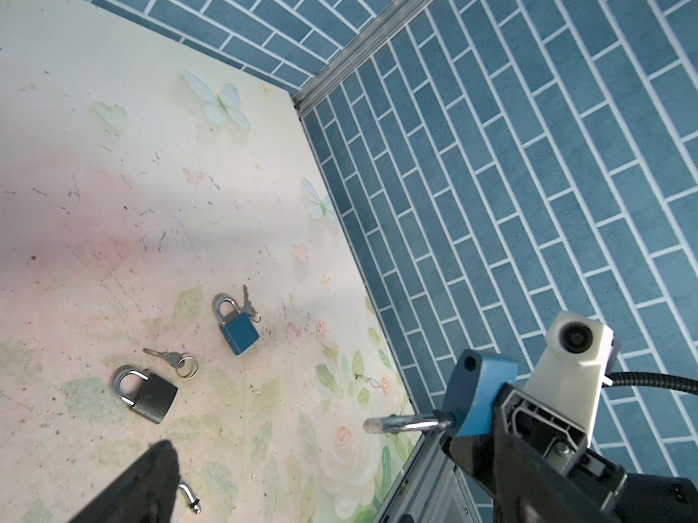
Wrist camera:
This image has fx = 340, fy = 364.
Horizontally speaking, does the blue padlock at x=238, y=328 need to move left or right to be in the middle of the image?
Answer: right
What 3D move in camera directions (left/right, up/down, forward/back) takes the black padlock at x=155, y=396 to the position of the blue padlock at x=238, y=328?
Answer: 4.8 centimeters to the right, 3.7 centimeters up, 9.3 centimeters forward
